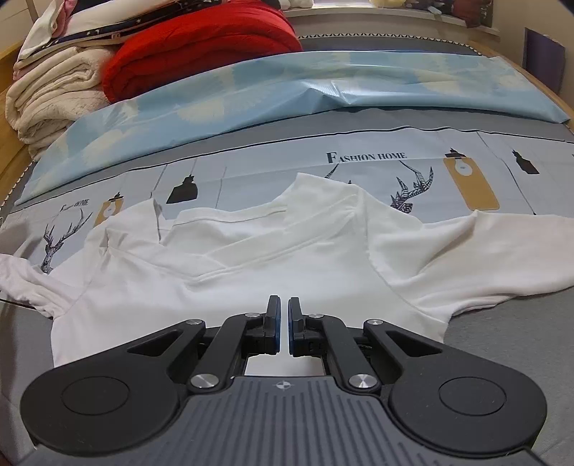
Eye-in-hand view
[request] i need the depth for the point at (248, 81)
[centimetres]
[reply] 58.9 centimetres
[request] Where in the image do you see the shirt, and how far from the camera (in centimetres)? It may not be in the frame, in which case answer "none".
[reply] (251, 258), 32.1 centimetres
